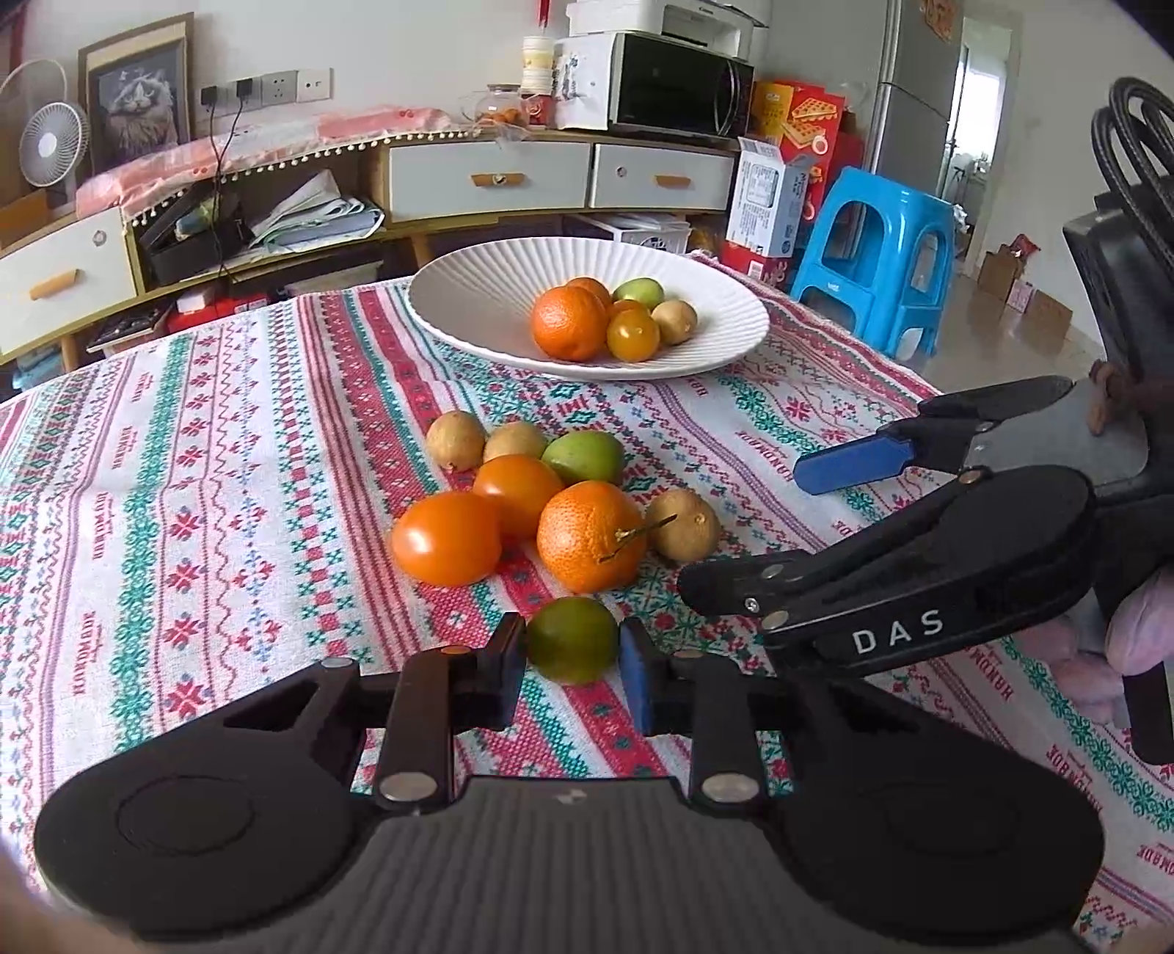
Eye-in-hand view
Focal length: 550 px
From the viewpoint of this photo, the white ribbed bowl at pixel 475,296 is 32.6 centimetres away.
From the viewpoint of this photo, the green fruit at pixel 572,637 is 14.6 centimetres away.
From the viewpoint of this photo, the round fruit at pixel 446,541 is 17.4 centimetres away.
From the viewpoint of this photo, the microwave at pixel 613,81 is 97.1 centimetres away.
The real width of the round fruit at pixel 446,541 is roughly 3.9 centimetres.
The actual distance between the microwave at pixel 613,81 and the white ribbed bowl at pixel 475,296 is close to 106.2 centimetres.
